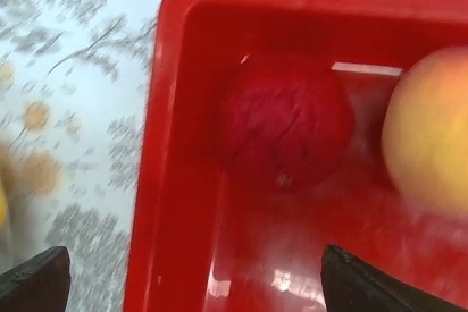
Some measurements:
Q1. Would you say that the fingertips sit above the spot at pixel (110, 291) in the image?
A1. Yes.

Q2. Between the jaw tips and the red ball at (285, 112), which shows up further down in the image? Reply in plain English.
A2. The jaw tips are further down in the image.

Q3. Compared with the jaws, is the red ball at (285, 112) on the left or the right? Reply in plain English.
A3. For alignment with the red ball at (285, 112), the direction of travel is right.

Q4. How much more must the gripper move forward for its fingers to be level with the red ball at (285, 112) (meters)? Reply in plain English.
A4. Measured along the approach axis, the fingertips are short of the red ball at (285, 112) by 0.063 m.

